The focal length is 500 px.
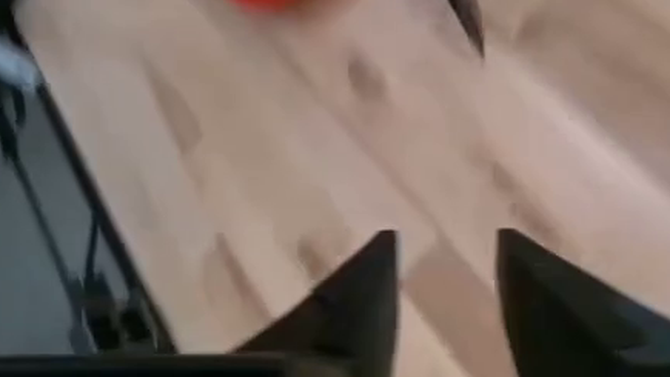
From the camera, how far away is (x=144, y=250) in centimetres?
43.5

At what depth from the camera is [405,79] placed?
0.28 m

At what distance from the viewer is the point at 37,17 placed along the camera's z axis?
0.57 metres

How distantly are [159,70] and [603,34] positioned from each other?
34.3cm

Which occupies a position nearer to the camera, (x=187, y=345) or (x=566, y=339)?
(x=566, y=339)

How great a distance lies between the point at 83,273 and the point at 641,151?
16.54 inches

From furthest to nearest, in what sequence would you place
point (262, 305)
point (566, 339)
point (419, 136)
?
point (262, 305), point (419, 136), point (566, 339)

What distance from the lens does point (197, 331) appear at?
1.283 ft

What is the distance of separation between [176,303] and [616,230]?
0.32m

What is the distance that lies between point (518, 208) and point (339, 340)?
0.658ft

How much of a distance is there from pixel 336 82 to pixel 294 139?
0.05m

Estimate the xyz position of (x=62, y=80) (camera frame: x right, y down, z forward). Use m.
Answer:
(-0.268, -0.108, 0.530)

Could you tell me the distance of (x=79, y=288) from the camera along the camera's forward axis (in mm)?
426

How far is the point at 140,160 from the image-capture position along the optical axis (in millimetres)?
442

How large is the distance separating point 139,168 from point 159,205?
0.137ft

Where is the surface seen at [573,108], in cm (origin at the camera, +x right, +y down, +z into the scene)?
(11.3, -3.8, 22.3)

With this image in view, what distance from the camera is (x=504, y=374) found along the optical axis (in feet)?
0.80

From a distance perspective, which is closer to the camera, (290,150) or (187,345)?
(290,150)

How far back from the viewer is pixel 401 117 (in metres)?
0.28

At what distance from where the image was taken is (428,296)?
0.890ft

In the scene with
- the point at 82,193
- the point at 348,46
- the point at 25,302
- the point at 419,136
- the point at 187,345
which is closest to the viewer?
the point at 419,136

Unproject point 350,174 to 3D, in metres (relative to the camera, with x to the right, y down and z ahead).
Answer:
(0.010, -0.009, 0.306)
